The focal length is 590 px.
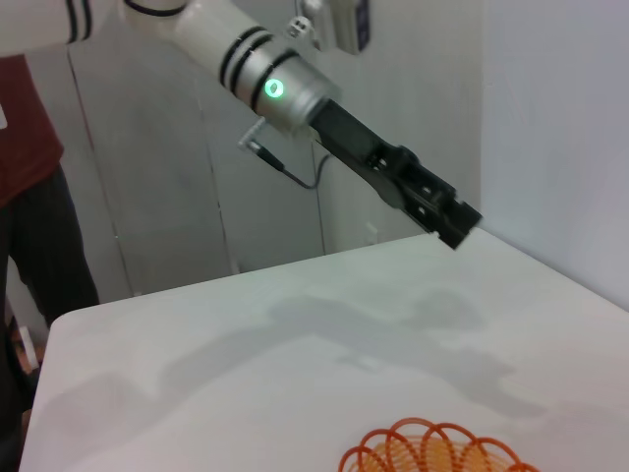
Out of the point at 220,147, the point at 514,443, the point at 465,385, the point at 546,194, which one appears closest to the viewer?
the point at 514,443

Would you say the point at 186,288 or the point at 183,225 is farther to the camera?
the point at 183,225

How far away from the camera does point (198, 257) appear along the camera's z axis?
2.014 m

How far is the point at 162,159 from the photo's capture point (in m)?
1.856

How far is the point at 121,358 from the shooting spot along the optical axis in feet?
2.094

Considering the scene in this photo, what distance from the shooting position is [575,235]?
699 mm

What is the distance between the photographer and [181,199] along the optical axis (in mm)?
1919

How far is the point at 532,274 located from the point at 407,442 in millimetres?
394

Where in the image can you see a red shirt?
(25, 138)

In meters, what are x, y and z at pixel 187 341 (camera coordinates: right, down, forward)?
(-0.147, 0.114, 0.658)

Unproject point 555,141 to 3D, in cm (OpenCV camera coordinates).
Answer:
(27.4, -11.3, 70.0)

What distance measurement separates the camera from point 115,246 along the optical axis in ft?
6.366

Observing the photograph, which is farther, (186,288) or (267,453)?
(186,288)

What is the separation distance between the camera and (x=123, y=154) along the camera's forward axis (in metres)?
1.827

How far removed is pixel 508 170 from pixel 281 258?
135.2 cm

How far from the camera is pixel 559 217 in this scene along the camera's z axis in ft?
2.367

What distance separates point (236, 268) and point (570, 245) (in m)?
1.480

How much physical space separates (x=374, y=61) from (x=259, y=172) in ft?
2.430
